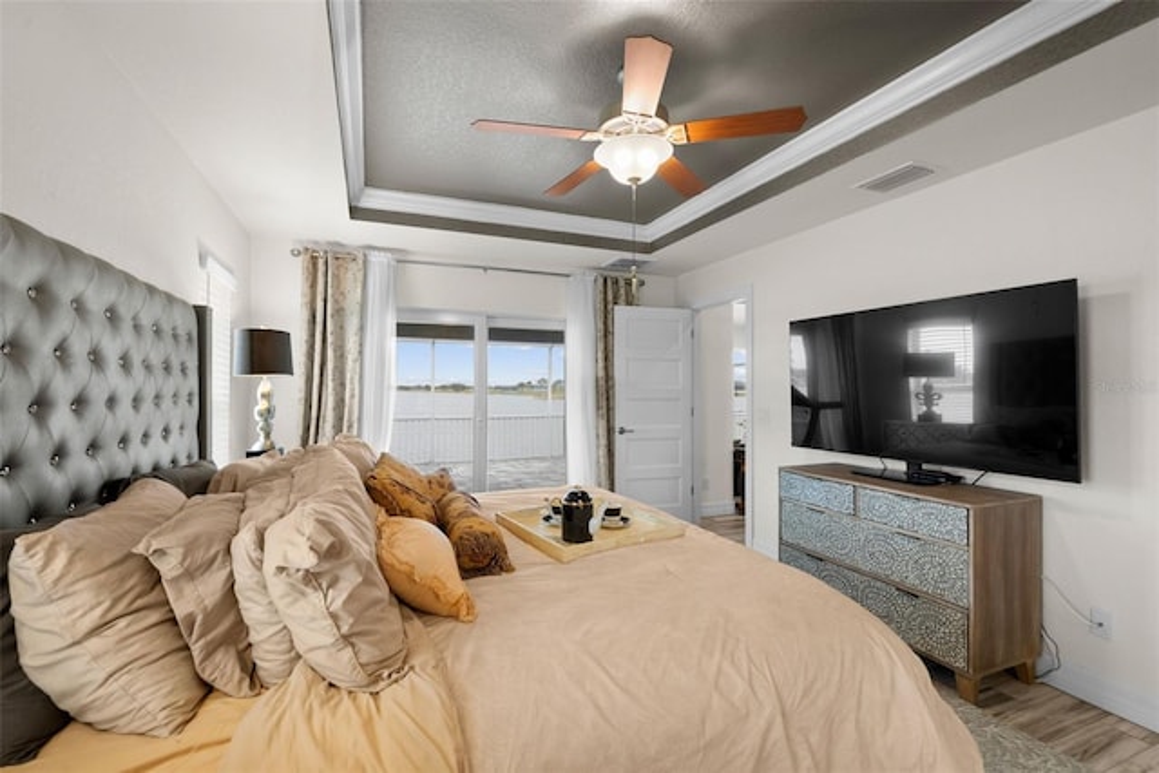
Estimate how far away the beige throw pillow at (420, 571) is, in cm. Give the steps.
Edges: (377, 508), (472, 620)
Real size ~ 41.8 cm
Apparent size = sqrt((472 - 377)**2 + (620 - 508)**2) = 147 px
Focal length ~ 530 px
Depth = focal length * real size / apparent size = 530 * 41.8 / 147 = 150.7 cm
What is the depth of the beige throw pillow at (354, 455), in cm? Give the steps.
Edges: (337, 435), (372, 470)
Real size ~ 23.5 cm
Apparent size = sqrt((372 - 337)**2 + (470 - 435)**2) = 49 px
Depth = focal length * real size / apparent size = 530 * 23.5 / 49 = 254.2 cm
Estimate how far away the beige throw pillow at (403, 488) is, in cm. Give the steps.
Edges: (373, 466), (452, 490)
Real size ~ 33.1 cm
Apparent size = sqrt((452 - 373)**2 + (490 - 466)**2) = 83 px
Depth = focal length * real size / apparent size = 530 * 33.1 / 83 = 211.4 cm
